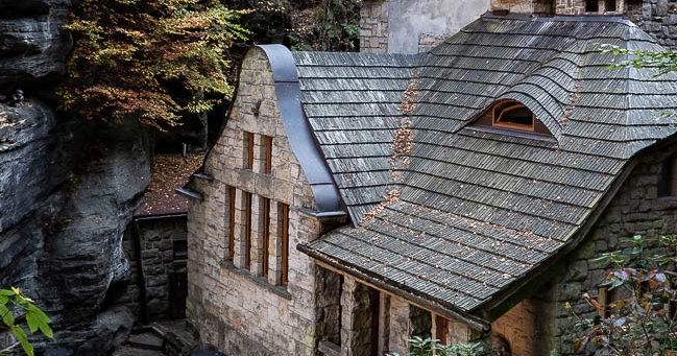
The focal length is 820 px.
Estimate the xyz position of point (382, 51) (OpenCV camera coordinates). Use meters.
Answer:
(1.00, -2.89, 18.57)

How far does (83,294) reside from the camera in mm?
16885

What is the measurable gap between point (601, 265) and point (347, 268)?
3.41 metres

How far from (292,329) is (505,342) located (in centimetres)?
368

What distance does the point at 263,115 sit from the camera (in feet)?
46.4

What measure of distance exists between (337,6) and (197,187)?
1006cm

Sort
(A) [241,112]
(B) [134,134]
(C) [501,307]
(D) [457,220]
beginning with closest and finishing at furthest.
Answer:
(C) [501,307] < (D) [457,220] < (A) [241,112] < (B) [134,134]

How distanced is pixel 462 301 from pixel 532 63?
5.07 m

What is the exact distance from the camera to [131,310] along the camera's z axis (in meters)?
18.5

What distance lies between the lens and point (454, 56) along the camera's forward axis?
15.2 m

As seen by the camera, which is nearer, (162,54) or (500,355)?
(500,355)

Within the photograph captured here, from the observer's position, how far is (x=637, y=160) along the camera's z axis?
10999mm

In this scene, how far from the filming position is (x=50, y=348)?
642 inches

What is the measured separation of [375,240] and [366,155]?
1984 millimetres

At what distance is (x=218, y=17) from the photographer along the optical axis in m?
17.6

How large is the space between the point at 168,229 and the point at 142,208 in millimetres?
1143

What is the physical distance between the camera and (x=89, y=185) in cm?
1715

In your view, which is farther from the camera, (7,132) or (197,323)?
(197,323)

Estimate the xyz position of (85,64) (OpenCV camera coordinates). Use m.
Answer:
(-5.08, -2.28, 16.02)

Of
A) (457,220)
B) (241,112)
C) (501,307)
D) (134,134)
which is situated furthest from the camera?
(134,134)

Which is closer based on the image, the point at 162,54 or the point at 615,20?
the point at 615,20

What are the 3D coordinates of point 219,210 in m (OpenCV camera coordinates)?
(-2.30, 0.62, 15.70)

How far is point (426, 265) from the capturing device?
440 inches
